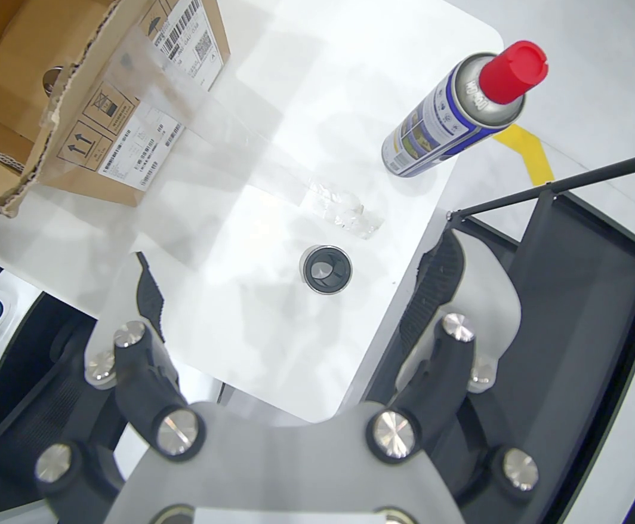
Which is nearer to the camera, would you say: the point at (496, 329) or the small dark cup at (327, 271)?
the point at (496, 329)
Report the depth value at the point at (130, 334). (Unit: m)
0.080 m
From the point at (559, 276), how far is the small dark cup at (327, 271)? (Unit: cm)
60.2 cm
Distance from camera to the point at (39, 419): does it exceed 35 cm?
yes
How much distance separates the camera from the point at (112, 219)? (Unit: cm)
33.7 cm
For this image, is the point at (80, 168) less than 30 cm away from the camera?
yes
